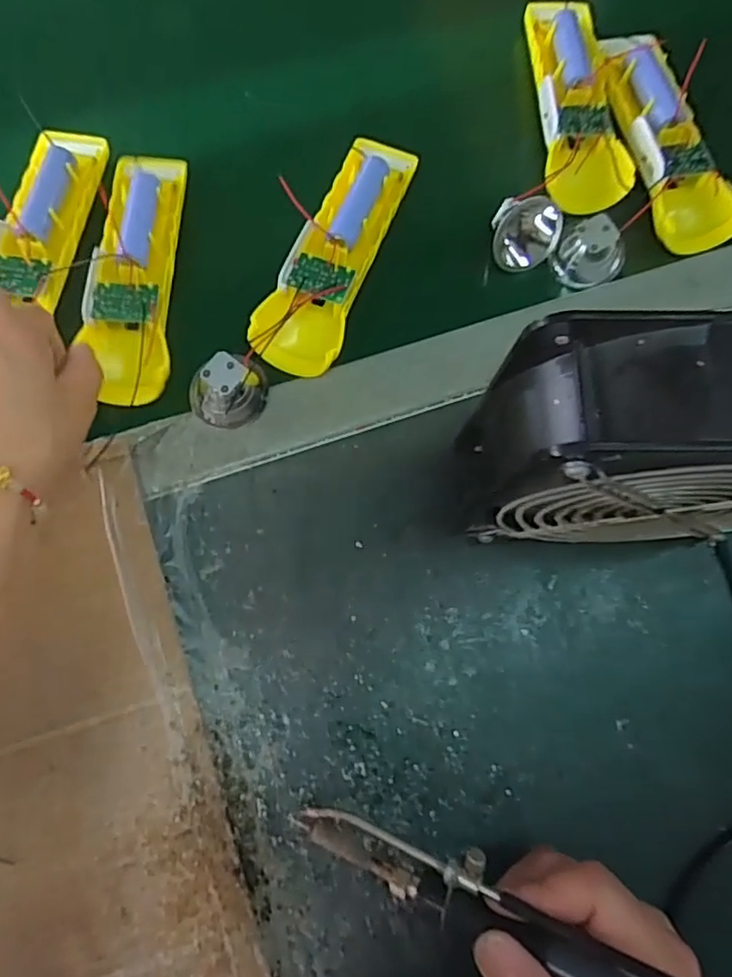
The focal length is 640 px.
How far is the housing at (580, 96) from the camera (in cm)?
40.3
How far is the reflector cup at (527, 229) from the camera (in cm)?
39.1
